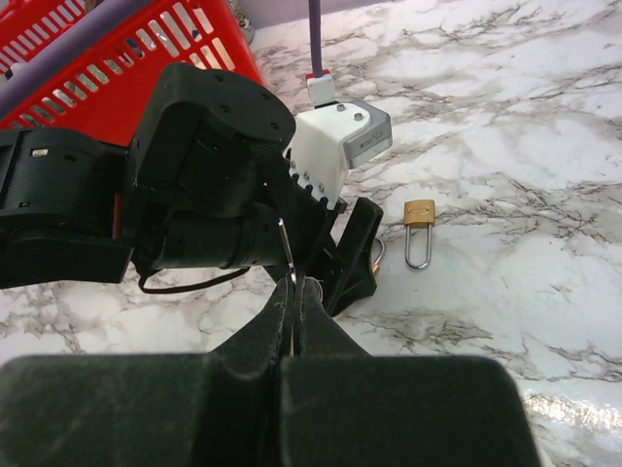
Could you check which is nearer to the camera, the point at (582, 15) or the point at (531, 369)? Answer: the point at (531, 369)
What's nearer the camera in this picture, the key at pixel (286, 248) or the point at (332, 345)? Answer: the point at (332, 345)
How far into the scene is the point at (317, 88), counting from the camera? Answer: about 0.265 m
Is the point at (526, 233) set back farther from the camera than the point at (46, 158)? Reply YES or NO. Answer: YES
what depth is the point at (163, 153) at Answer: about 0.184 m
